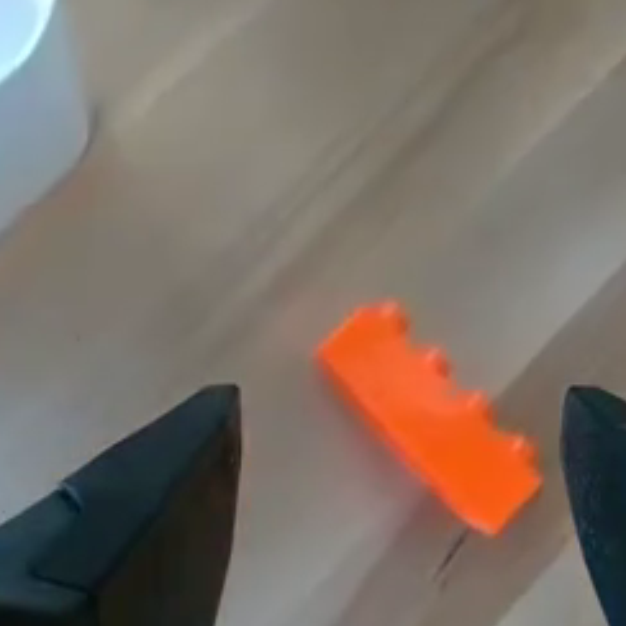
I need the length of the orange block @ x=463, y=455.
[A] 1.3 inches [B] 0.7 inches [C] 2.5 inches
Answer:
C
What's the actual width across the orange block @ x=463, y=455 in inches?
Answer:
0.9 inches
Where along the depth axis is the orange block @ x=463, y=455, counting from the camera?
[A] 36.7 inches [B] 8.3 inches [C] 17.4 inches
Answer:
B
